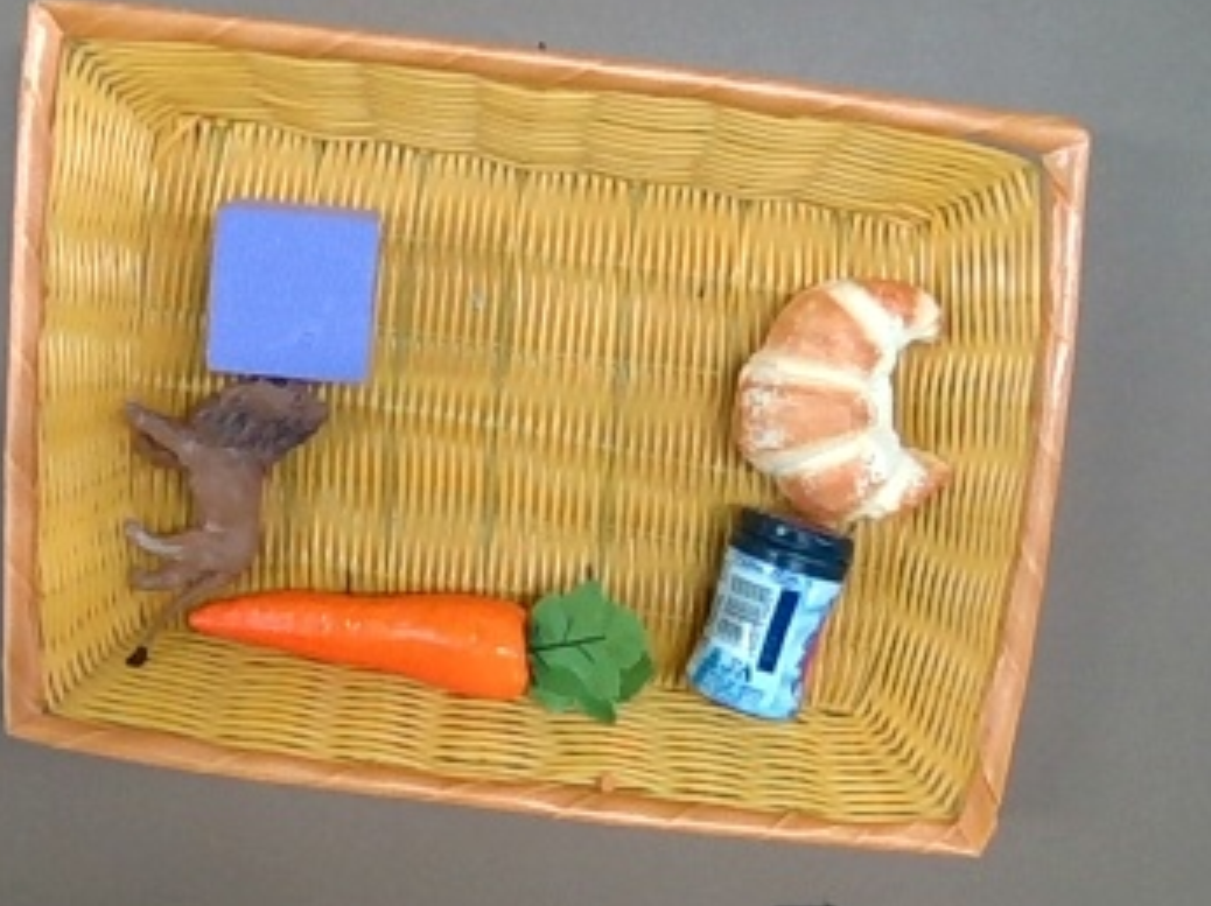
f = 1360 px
Can you measure the purple cube at pixel x=295, y=267 to the yellow woven tray at pixel x=607, y=225 (millimetres)?
Answer:
135
Would the purple cube make it through a 30 millimetres-wide passage? Write 1 for yes and 0 for no.
Answer:
0
The yellow woven tray — how wide is it in reality (millimetres)?
Answer:
390
